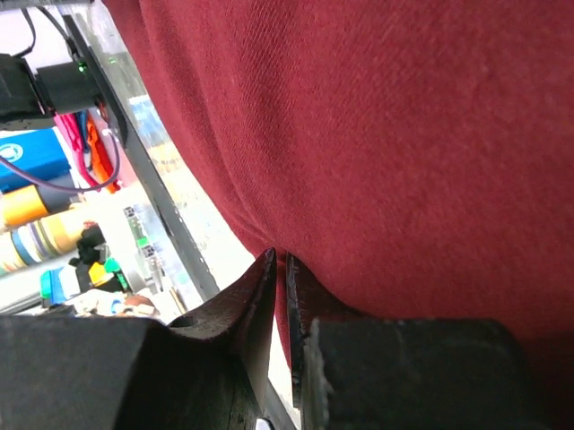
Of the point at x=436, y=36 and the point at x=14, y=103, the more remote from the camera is the point at x=14, y=103.
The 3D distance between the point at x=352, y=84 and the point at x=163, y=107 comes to 128 mm.
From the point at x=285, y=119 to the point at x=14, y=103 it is 467 mm.
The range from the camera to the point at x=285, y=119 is 105 mm.
